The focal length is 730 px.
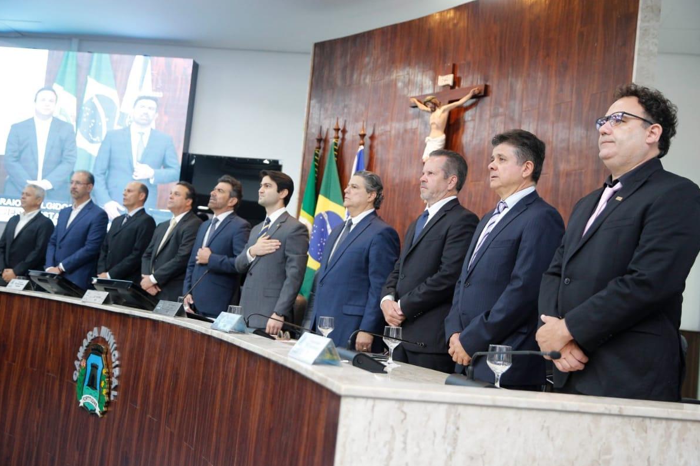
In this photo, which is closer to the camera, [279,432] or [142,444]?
[279,432]

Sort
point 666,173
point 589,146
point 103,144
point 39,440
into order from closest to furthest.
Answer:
point 666,173, point 39,440, point 589,146, point 103,144

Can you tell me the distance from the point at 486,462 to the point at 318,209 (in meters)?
4.82

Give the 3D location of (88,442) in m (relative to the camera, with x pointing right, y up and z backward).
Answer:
(-1.10, -0.89, -3.09)

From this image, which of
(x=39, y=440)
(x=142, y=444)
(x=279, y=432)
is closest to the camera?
(x=279, y=432)

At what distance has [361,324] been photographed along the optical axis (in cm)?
369

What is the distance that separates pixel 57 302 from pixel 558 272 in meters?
2.41

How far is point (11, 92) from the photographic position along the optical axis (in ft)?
26.2

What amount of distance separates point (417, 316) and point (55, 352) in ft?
5.62

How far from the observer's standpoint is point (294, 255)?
13.7ft

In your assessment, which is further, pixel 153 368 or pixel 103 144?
pixel 103 144

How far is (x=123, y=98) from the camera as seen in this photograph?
7.88 meters

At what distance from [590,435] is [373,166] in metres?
4.62

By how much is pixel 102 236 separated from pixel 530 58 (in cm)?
339

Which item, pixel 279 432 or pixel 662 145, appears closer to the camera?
pixel 279 432

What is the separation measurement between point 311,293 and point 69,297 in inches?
67.8

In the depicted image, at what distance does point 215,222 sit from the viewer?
15.9ft

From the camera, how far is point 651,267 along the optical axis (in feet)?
6.15

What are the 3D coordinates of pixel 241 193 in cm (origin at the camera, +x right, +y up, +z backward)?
(-74, 27, -499)

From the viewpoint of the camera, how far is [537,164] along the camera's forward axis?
111 inches

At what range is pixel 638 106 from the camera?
2148 mm

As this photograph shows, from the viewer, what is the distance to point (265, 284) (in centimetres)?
419

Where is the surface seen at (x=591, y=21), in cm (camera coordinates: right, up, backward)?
(143, 125, -435)
